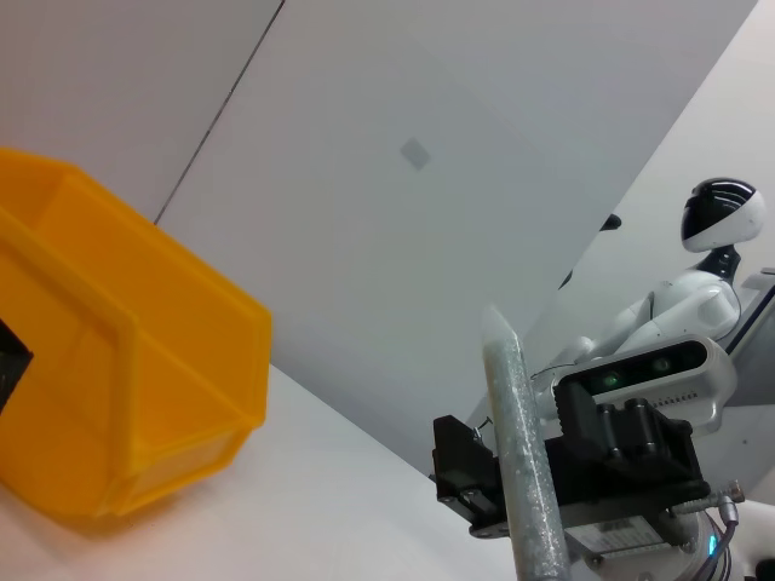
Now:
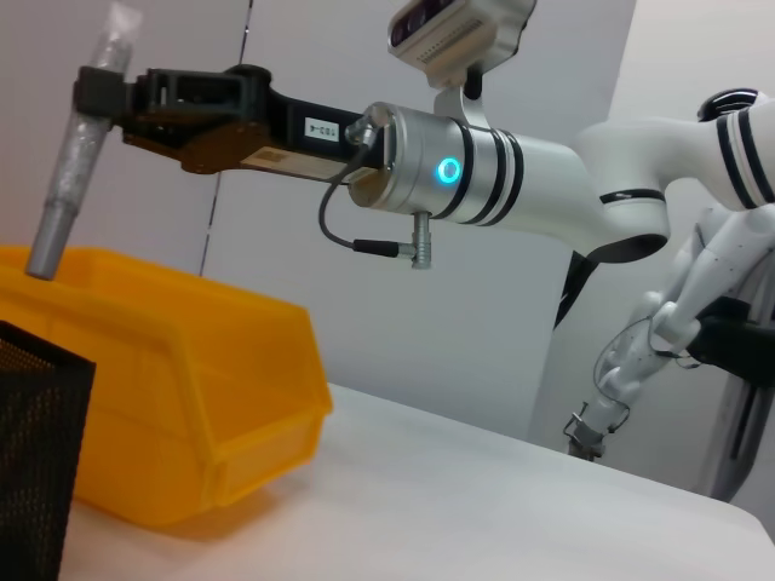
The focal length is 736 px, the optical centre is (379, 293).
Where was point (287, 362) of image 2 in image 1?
[233, 361]
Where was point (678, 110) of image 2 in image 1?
[675, 177]
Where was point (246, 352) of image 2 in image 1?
[194, 335]
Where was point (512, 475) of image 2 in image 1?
[412, 521]
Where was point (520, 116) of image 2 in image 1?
[541, 164]
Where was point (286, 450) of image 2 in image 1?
[203, 459]
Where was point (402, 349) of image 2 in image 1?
[345, 347]
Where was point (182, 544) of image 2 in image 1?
[64, 534]
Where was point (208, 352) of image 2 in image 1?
[155, 320]
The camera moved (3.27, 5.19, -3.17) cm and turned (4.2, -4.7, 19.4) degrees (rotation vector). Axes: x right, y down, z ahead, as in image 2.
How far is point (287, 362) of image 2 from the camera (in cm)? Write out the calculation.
In image 1: (233, 361)
Lens distortion: small
With the camera's turn undone = (233, 361) rotated by (-4.2, 4.7, -19.4) degrees = (332, 449)
Parallax in y = 449 - 362 = 87 px
Pixels from centre = 449 - 293 = 156 px
Depth = (focal length · move down - pixels from centre · move ahead) / parallax = (736 · 5.19 - 156 · (-3.17)) / 87 = (3819.84 - (-494.52)) / 87 = 4314.36 / 87 = 49.6 cm
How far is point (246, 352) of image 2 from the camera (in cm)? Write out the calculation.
In image 1: (194, 335)
Lens distortion: small
With the camera's turn undone = (194, 335) rotated by (-4.2, 4.7, -19.4) degrees = (288, 436)
Parallax in y = 436 - 352 = 84 px
Pixels from centre = 436 - 293 = 143 px
Depth = (focal length · move down - pixels from centre · move ahead) / parallax = (736 · 5.19 - 143 · (-3.17)) / 84 = (3819.84 - (-453.31)) / 84 = 4273.15 / 84 = 50.9 cm
